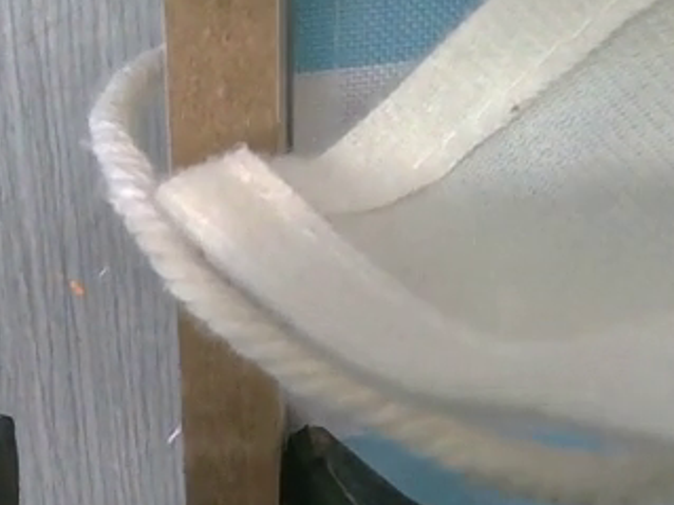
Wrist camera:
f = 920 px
the spot at pixel (311, 22) distance from lens = 13.3 cm
range the spot at pixel (227, 32) to the spot at pixel (231, 474) = 5.9 cm
distance from camera to the spot at pixel (328, 389) = 12.5 cm
camera proximity the spot at pixel (227, 32) vs the spot at pixel (117, 353) = the spot at pixel (227, 32)
the spot at pixel (311, 22) to the spot at pixel (556, 279) dist = 5.2 cm
Distance (the spot at pixel (17, 178), the spot at pixel (117, 353)) = 5.3 cm
deeper of the spot at pixel (17, 178) and the spot at pixel (231, 474) = the spot at pixel (17, 178)
distance from camera to the spot at pixel (556, 279) = 14.2 cm
